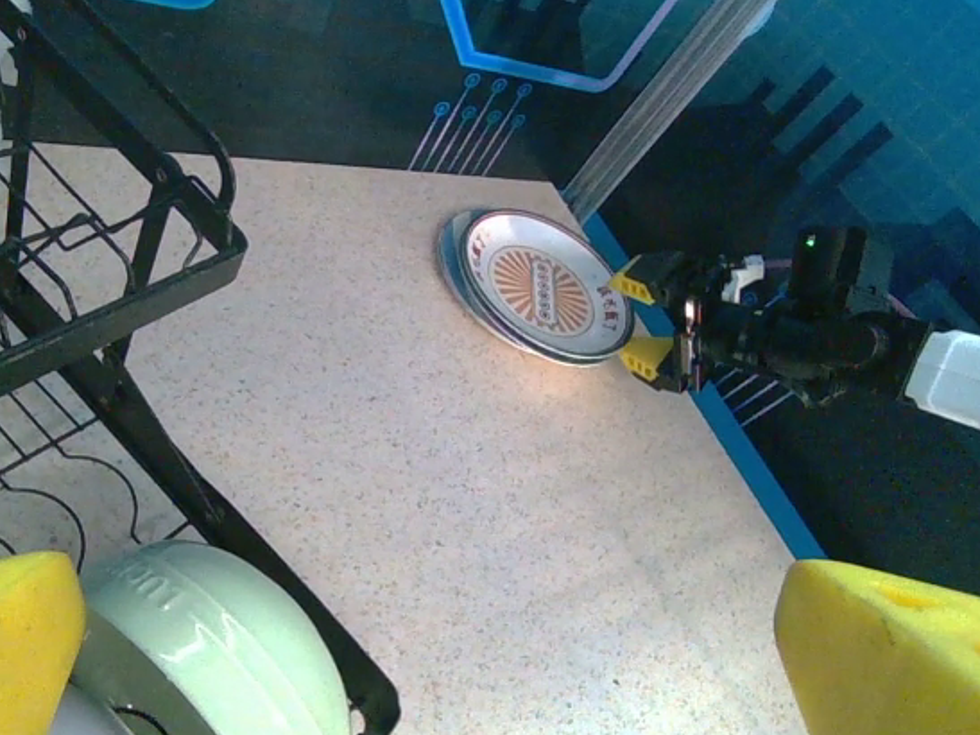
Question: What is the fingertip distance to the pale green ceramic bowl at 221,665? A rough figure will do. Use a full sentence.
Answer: Measured at the fingertips, my distance to the pale green ceramic bowl at 221,665 is 0.20 m.

